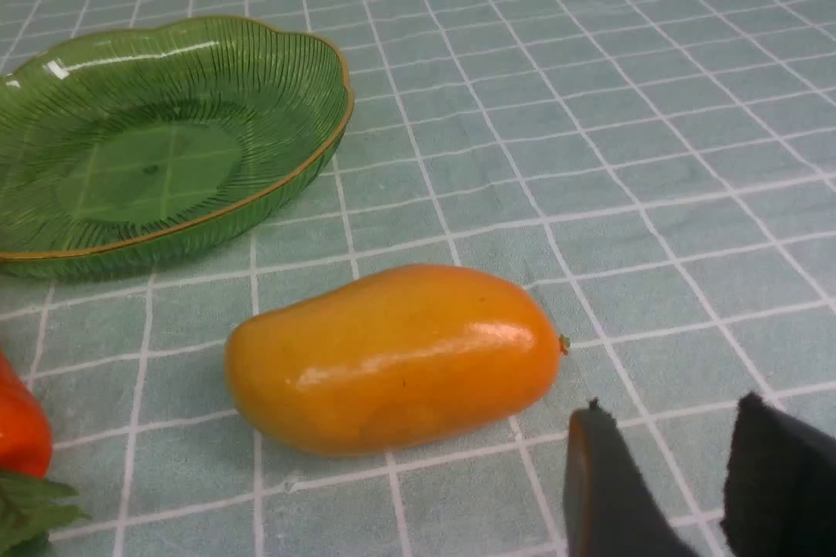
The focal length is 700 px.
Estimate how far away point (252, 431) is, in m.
0.267
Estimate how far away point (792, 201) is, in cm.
33.9
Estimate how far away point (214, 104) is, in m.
0.465
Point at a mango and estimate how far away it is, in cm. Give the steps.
Pixel: (409, 357)
Edge pixels: (236, 405), (546, 317)
Apparent span = sqrt((546 - 236)^2 + (405 - 317)^2) = 322 px
Physical span: about 11.1 cm
Distance = focal length * physical span / apparent span = 700 * 11.1 / 322 = 24.1 cm
